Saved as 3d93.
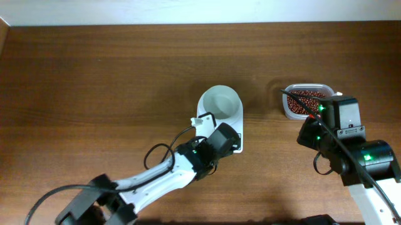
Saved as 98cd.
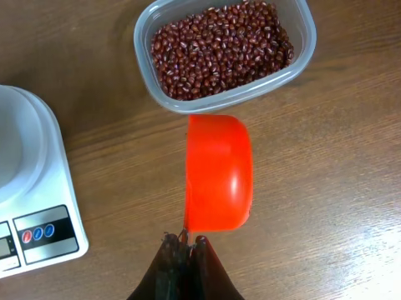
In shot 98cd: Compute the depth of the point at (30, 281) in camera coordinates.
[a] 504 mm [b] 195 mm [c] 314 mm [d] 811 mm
c
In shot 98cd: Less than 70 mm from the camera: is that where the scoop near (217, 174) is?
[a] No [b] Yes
a
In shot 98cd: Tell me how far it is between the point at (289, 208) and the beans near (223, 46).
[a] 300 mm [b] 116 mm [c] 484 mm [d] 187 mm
d
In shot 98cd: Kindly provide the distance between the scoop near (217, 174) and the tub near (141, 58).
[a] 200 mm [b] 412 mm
a
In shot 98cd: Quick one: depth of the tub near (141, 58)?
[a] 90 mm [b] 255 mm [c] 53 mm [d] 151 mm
b
